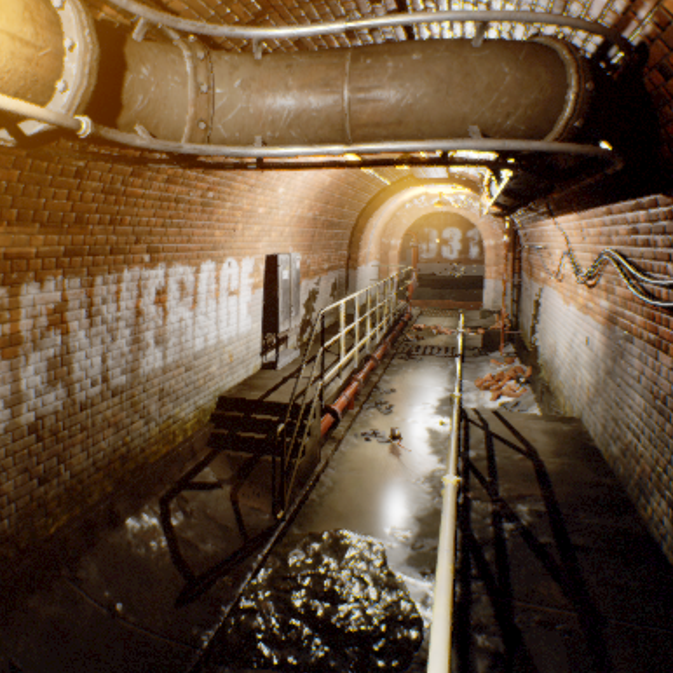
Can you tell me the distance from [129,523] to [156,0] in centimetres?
447

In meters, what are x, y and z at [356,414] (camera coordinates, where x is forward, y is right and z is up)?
(10.10, 0.30, -1.35)

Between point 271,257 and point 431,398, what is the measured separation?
461 cm

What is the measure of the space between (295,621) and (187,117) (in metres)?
3.98

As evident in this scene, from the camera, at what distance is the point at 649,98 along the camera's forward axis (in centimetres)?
320

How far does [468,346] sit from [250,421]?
10.3m

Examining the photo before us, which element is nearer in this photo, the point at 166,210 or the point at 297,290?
the point at 166,210

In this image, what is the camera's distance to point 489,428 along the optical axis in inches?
267

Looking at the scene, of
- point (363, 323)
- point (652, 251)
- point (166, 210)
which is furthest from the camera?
point (363, 323)

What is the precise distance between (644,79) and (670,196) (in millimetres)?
867

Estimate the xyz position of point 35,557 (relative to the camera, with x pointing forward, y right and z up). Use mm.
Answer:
(4242, -2365, -1718)

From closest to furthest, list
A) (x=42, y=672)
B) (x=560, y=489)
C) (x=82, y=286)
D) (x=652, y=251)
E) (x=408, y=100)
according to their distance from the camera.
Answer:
1. (x=408, y=100)
2. (x=42, y=672)
3. (x=652, y=251)
4. (x=82, y=286)
5. (x=560, y=489)

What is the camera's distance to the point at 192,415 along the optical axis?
6.99 metres

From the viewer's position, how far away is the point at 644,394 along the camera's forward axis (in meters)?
4.71

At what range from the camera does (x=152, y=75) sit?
213cm

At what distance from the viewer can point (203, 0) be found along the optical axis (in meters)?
3.50

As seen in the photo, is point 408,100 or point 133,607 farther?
point 133,607

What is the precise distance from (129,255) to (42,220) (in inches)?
50.5

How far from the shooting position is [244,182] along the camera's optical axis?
7.09 meters

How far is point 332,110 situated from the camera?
2.37m

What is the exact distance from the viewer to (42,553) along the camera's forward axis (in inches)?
170

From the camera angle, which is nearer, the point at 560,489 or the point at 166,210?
the point at 560,489

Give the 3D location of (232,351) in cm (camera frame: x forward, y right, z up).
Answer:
(812, -156, -20)
